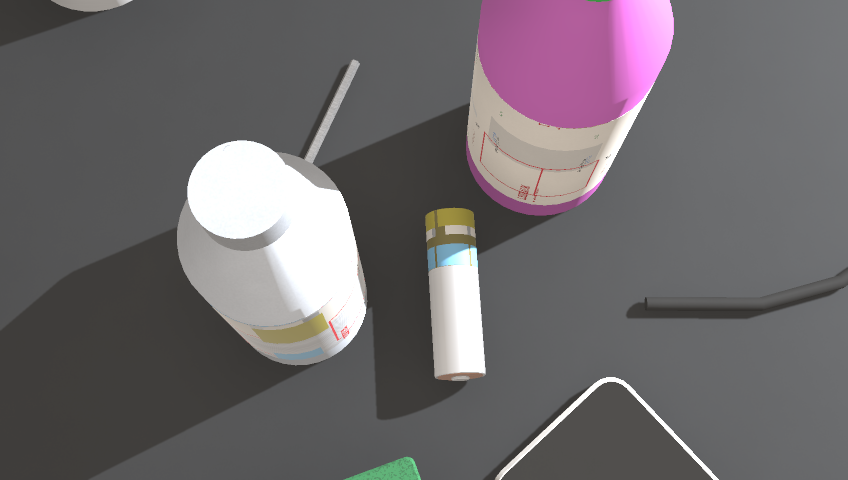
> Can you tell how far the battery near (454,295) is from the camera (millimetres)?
397
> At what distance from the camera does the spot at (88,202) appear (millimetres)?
430
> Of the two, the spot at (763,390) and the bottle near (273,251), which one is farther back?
spot at (763,390)
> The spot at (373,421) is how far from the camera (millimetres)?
404
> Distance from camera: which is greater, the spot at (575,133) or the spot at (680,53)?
spot at (680,53)
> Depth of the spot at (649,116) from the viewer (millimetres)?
442
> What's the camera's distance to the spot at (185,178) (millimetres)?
434
